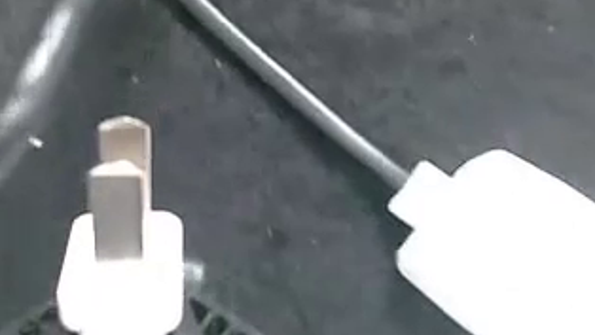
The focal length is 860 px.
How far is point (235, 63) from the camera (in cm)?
17.5
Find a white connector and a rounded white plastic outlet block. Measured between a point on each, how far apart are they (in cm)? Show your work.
White connector: pixel (122, 267), depth ≈ 11.6 cm
Rounded white plastic outlet block: pixel (544, 275), depth ≈ 15.2 cm
Gap in the image plane ≈ 7.2 cm
Depth gap = 15.2 − 11.6 = 3.6 cm
Straight-line distance = √(gap in the image plane² + depth gap²) = √(7.2² + 3.6²) = 8.0 cm
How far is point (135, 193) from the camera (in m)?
0.110
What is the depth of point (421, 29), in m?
0.178
